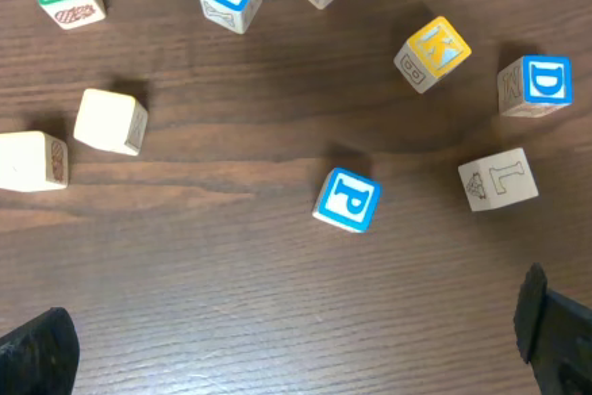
which way from the gripper is the yellow block at (442, 50) in the image, left or right? Answer: right
Which vertical image direction gets the gripper lined up with the yellow block at (442, 50)? Answer: up
